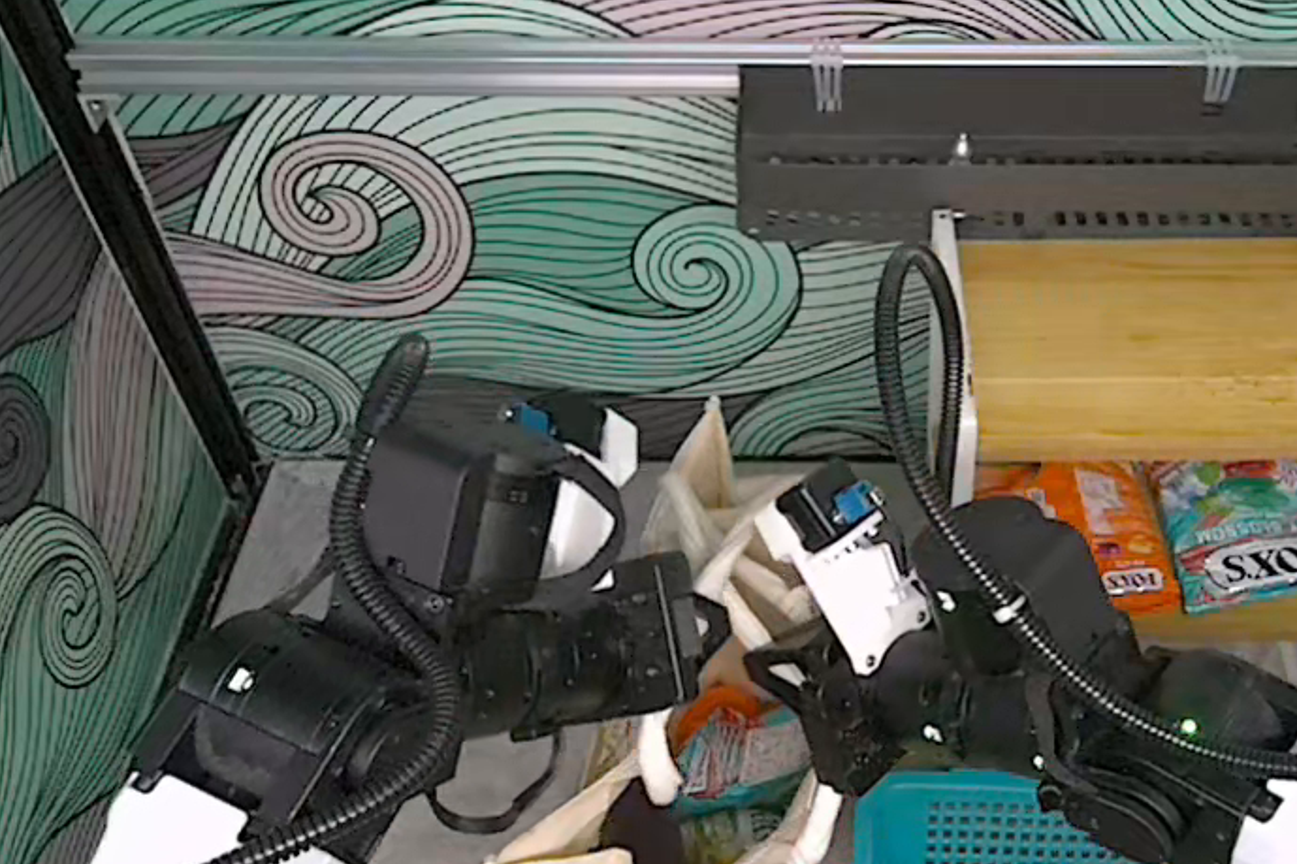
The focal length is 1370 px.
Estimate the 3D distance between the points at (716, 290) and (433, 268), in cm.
23.1
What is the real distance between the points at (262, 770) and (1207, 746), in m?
0.332
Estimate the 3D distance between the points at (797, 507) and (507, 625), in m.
0.141
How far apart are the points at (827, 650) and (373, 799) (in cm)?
26.3
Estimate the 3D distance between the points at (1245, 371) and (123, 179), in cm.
82.6
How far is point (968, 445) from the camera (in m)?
0.770
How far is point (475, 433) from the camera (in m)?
0.501
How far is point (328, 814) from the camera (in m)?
0.419
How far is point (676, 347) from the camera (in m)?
1.168
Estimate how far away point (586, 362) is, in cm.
122.0
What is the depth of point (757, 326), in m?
1.171
